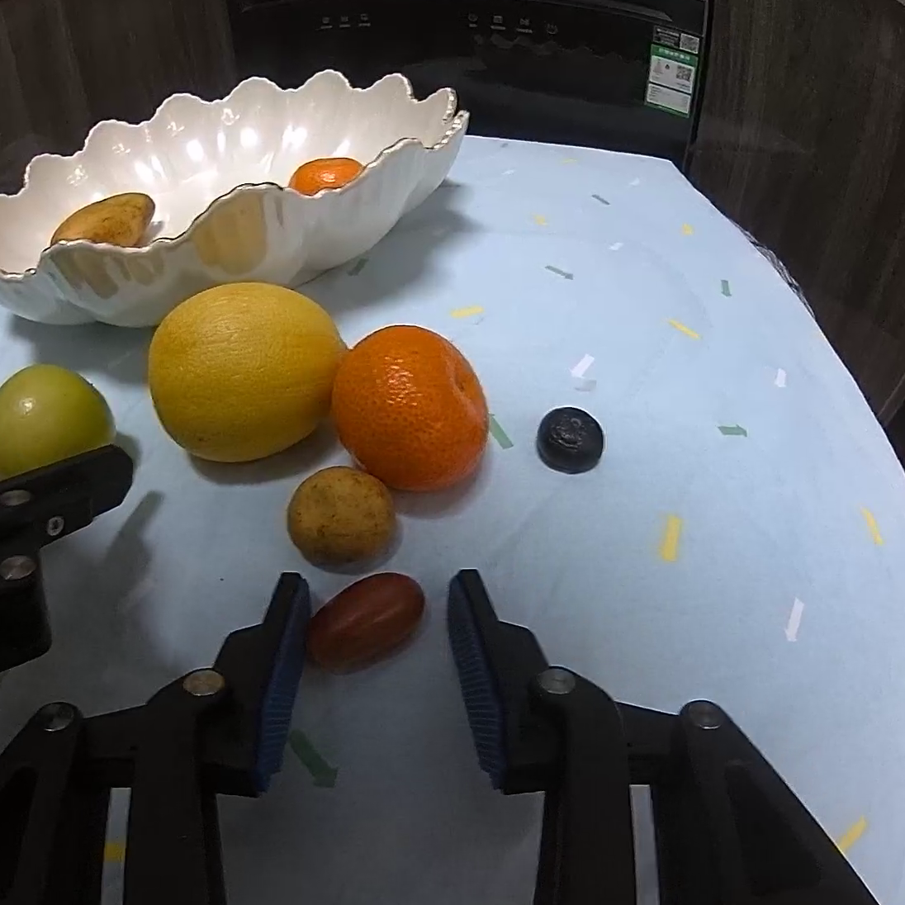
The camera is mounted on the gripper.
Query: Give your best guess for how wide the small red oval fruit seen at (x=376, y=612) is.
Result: Around 1.8 cm, I'd say.
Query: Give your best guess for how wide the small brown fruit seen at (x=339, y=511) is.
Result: Around 2.7 cm, I'd say.
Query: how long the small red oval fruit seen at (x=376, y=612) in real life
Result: I'd guess 3.0 cm.
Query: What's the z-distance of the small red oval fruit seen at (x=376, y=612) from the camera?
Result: The depth is 11.0 cm.
